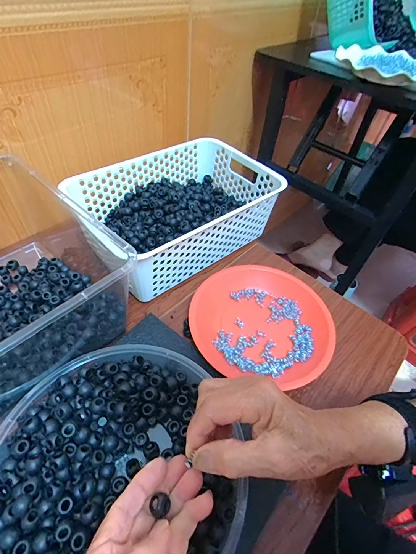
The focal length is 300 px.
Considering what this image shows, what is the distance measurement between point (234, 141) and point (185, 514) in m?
0.780

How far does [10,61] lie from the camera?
1.222ft

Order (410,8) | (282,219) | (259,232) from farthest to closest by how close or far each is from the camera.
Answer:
(282,219), (410,8), (259,232)

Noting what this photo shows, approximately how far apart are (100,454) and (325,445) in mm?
210

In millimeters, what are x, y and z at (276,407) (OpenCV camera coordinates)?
(50, 95, 217)

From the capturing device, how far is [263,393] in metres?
0.221

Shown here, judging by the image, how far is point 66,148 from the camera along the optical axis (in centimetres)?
48.5

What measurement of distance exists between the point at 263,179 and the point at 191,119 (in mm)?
244

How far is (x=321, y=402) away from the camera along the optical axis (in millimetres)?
375

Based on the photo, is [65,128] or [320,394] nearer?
[320,394]

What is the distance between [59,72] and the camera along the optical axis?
0.418 m

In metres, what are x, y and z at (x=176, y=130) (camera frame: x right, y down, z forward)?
(-0.066, -0.310, 0.632)

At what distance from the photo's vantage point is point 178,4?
48.0 centimetres

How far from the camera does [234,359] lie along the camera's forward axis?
1.271 ft

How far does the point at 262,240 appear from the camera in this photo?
53.57 inches

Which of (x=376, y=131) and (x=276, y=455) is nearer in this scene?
(x=276, y=455)

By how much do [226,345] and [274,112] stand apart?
0.594 m

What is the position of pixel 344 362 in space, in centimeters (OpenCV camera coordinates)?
(18.6, 11.7, 40.9)

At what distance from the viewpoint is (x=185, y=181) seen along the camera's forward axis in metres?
0.593

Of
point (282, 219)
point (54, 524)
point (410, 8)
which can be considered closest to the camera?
point (54, 524)

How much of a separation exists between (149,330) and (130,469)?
16.3 cm

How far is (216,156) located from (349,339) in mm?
402

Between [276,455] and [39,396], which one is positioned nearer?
[276,455]
